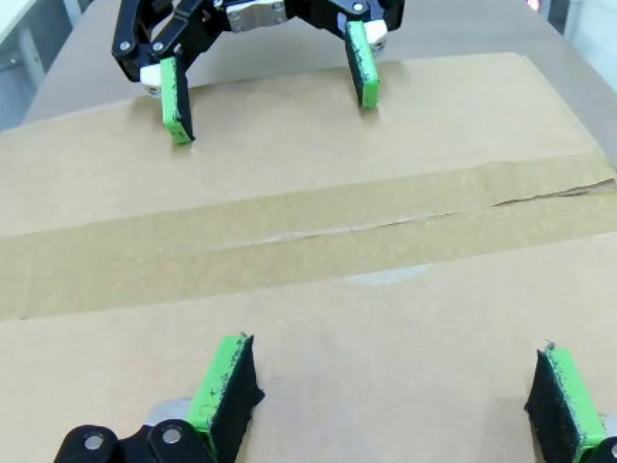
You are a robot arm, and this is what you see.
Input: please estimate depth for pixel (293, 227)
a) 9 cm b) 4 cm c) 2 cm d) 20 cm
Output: d
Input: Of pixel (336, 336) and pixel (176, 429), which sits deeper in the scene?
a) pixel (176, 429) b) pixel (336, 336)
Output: b
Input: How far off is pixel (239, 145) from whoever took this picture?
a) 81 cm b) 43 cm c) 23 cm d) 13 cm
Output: c
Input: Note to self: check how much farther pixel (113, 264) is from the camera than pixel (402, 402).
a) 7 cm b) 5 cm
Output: b
